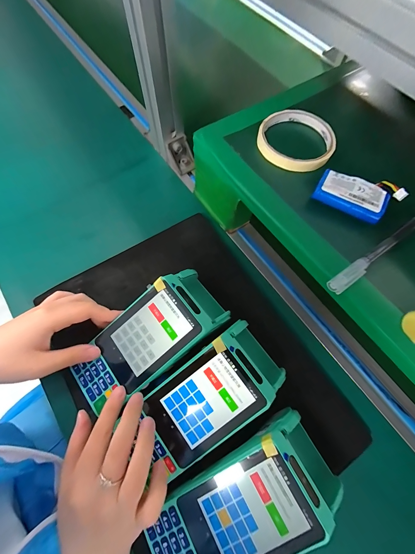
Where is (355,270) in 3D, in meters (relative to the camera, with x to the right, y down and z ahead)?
(0.134, -0.005, 0.216)

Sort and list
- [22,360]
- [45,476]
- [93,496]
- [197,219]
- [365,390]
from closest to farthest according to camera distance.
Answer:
1. [93,496]
2. [22,360]
3. [45,476]
4. [365,390]
5. [197,219]

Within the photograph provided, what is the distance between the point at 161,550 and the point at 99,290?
26.0 cm

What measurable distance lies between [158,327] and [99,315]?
64 mm

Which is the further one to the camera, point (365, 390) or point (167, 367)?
point (365, 390)

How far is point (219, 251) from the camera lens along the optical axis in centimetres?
34.1

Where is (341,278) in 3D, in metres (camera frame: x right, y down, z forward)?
(0.119, 0.001, 0.213)

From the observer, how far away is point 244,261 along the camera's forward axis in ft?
1.10

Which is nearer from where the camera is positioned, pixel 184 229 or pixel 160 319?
pixel 160 319

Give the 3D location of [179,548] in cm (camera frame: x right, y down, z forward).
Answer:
(-2.3, 22.8, 20.1)

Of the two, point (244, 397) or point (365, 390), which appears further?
point (365, 390)

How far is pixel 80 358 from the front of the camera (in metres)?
0.24

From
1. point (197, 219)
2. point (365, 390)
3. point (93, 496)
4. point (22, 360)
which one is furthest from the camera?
point (197, 219)

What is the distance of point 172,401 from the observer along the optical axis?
229 millimetres

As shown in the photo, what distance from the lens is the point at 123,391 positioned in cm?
23.6

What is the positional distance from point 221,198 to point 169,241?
0.310ft

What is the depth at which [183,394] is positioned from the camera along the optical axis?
229 mm

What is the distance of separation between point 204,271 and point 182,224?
77mm

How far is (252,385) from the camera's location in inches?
8.65

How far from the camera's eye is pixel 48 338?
0.23m

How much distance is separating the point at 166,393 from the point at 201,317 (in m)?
0.08

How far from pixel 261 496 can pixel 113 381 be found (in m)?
0.17

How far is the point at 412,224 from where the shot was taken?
23.7 cm
